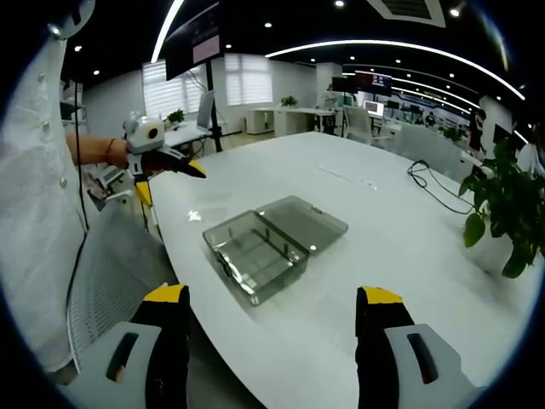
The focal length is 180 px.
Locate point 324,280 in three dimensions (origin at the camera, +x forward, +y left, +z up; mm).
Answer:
(267, -83, -115)

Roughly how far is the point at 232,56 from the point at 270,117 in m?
2.290

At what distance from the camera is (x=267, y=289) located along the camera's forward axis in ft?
0.774

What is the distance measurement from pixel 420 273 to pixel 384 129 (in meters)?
2.552

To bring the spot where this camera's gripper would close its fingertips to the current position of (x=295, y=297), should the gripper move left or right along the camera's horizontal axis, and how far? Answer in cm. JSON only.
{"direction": "right", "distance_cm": 2.9}

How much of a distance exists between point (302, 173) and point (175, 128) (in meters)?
2.664

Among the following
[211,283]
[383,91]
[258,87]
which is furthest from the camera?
[258,87]

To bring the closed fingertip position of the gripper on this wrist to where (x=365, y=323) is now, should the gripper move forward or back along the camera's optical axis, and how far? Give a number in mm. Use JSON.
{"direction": "back", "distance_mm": 57}

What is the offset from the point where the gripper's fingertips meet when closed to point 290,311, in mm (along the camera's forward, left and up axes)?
(102, -21, -84)

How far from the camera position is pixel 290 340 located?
0.190m

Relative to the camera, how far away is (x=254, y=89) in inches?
178.74

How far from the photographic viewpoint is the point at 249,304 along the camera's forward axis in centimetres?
23.9

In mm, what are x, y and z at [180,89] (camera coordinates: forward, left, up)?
(3514, 2444, 3161)

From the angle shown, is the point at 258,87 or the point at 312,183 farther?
the point at 258,87

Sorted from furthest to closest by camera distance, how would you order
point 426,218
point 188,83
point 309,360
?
point 188,83, point 426,218, point 309,360

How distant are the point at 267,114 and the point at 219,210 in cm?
472.0

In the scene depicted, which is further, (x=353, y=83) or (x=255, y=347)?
(x=353, y=83)

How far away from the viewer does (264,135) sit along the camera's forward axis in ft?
14.685

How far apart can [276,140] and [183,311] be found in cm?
108.0

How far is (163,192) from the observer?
54.7 centimetres

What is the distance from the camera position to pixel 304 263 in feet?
0.862

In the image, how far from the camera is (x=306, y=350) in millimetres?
176

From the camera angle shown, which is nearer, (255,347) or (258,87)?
(255,347)

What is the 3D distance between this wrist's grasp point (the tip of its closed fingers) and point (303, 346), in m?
0.133

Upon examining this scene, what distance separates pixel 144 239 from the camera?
0.977 feet

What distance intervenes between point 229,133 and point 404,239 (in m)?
5.244

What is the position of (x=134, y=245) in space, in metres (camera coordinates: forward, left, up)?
(0.256, 0.256, -0.067)
